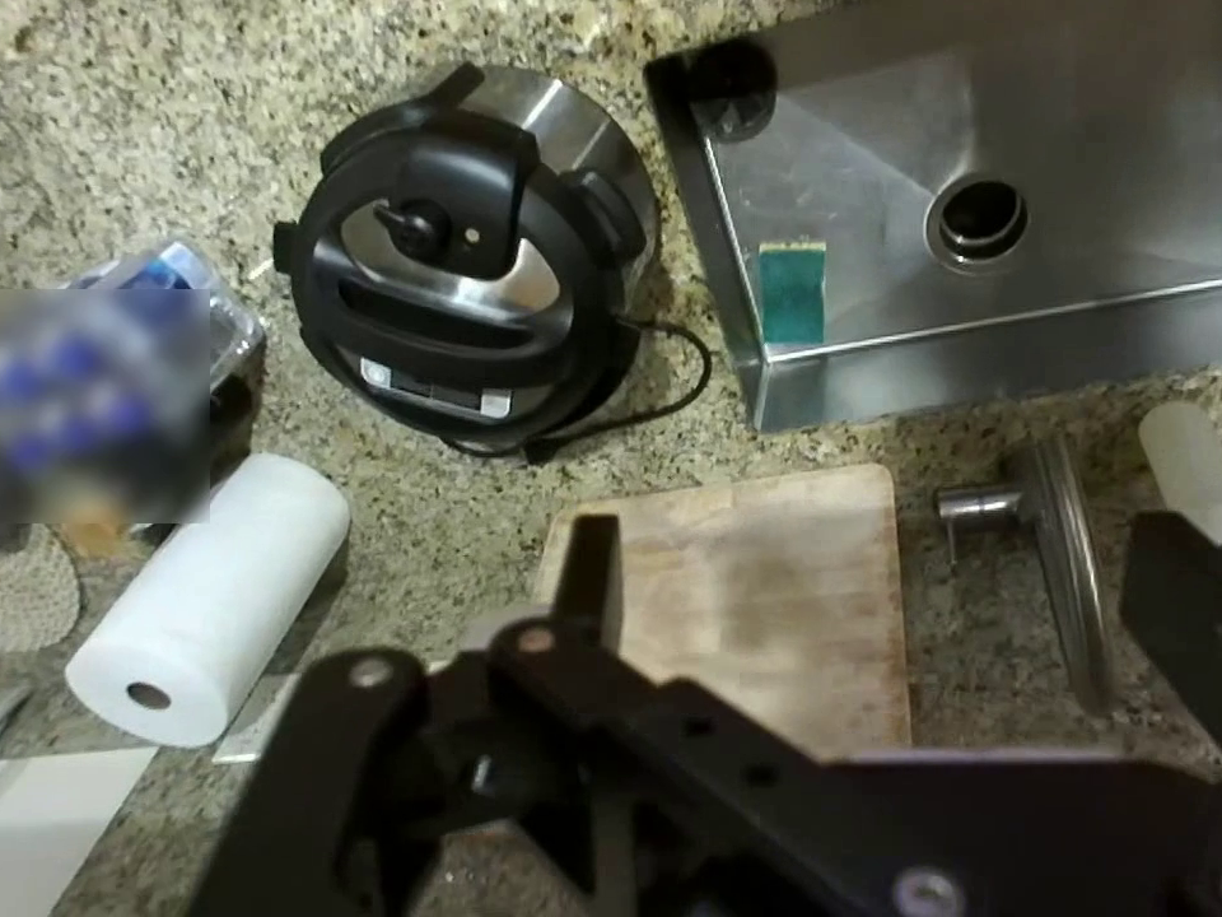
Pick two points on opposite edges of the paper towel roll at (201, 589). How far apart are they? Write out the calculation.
Physical size ≈ 15.1 cm
Edges: (156, 554), (275, 646)
Apparent size = √((275 − 156)² + (646 − 554)²) = 150 px
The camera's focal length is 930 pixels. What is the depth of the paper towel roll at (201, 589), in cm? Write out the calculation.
Distance = focal length × physical size / apparent size = 930 × 15.1 / 150 = 93.6 cm
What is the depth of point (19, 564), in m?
1.06
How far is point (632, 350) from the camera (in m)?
0.70
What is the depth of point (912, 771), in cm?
9.3
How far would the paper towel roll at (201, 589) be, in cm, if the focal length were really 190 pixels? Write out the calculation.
Distance = focal length × physical size / apparent size = 190 × 15.1 / 150 = 19.1 cm
